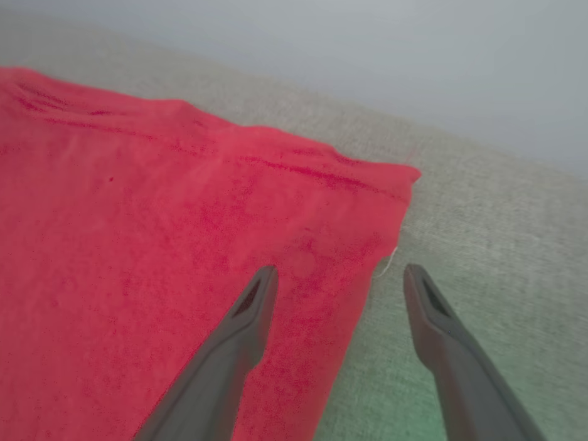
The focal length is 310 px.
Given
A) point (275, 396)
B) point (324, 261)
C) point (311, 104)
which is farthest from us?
point (311, 104)

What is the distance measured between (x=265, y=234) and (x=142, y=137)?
4.27 inches

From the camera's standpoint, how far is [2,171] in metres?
0.207

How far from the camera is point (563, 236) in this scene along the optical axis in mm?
148

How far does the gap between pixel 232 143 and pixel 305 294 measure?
108 mm

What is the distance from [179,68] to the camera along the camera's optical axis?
0.846 ft

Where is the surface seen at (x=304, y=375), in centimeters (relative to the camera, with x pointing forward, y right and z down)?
(13.1, 0.4, 6.5)

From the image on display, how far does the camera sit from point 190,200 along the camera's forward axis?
0.182 m

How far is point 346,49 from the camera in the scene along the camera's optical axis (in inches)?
11.51

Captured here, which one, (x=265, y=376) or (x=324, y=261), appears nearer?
(x=265, y=376)

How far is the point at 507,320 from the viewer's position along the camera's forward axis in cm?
13.0

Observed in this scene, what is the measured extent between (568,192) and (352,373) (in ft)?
0.537

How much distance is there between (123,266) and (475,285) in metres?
0.173

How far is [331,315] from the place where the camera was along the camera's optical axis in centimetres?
14.1

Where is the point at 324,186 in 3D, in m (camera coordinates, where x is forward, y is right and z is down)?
(0.180, 0.018, -0.020)

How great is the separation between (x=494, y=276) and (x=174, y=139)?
7.83 inches

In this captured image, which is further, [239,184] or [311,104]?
[311,104]

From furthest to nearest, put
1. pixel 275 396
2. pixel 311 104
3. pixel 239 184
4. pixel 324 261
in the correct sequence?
pixel 311 104 → pixel 239 184 → pixel 324 261 → pixel 275 396

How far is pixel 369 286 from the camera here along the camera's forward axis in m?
0.148

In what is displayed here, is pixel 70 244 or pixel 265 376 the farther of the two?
pixel 70 244

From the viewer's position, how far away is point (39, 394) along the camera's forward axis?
134mm

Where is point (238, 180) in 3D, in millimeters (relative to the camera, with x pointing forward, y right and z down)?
(187, -32, -24)

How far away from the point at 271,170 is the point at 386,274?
0.091 metres
